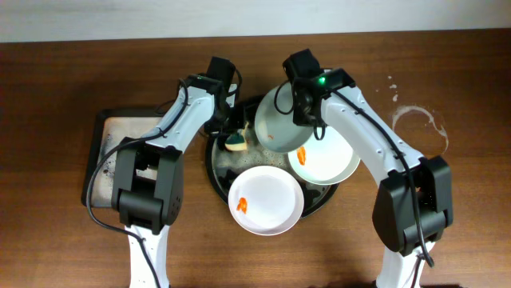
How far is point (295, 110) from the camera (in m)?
0.80
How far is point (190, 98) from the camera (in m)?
0.65
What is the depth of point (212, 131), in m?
0.87
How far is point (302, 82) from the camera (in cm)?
67.3
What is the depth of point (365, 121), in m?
0.55
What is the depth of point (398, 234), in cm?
48.9
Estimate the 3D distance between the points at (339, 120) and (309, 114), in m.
0.12
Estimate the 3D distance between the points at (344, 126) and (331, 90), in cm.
6.7
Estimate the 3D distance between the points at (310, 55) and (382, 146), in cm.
25.2
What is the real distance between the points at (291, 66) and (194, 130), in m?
0.23
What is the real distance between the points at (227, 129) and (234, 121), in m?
0.03
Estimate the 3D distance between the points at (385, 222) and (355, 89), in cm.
21.6
